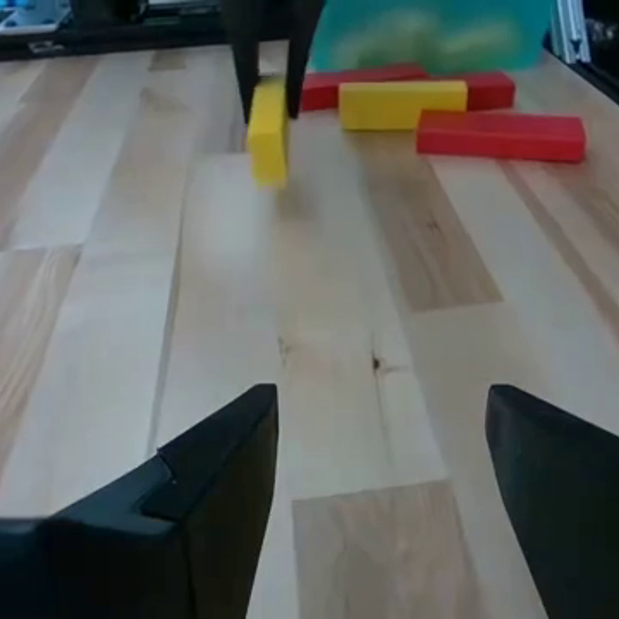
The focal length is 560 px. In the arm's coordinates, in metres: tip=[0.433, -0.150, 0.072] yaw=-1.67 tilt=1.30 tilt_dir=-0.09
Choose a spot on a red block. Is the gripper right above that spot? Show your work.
Red block: pixel (492, 134)
Spot straight below the gripper: (381, 570)
Gap right in the image ≈ 0.074 m
Gap up in the image ≈ 0.225 m
Image right, in the arm's axes = (cos(yaw), sin(yaw)) = (cos(-1.67), sin(-1.67)) = (-0.099, -0.995)
Image up, in the arm's axes = (-sin(yaw), cos(yaw)) = (0.995, -0.099)
Move = gap right × image right + gap up × image up = 0.074 × (-0.099, -0.995) + 0.225 × (0.995, -0.099) = (0.217, -0.096) m
Goal = tip + move = (0.433, -0.150) + (0.217, -0.096) = (0.650, -0.246) m
Length of the move = √(0.217² + (-0.096)²) = 0.237 m
Lined up (within 0.02 m)? 0.237 ≥ 0.02, so no
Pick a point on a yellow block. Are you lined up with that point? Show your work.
Yellow block: pixel (382, 105)
Spot straight below the gripper: (381, 570)
Gap right in the image ≈ 0.016 m
Gap up in the image ≈ 0.264 m
Image right, in the arm's axes = (cos(yaw), sin(yaw)) = (cos(-1.67), sin(-1.67)) = (-0.099, -0.995)
Image up, in the arm's axes = (-sin(yaw), cos(yaw)) = (0.995, -0.099)
Move = gap right × image right + gap up × image up = 0.016 × (-0.099, -0.995) + 0.264 × (0.995, -0.099) = (0.261, -0.042) m
Goal = tip + move = (0.433, -0.150) + (0.261, -0.042) = (0.694, -0.192) m
Length of the move = √(0.261² + (-0.042)²) = 0.264 m
Lined up (within 0.02 m)? 0.264 ≥ 0.02, so no
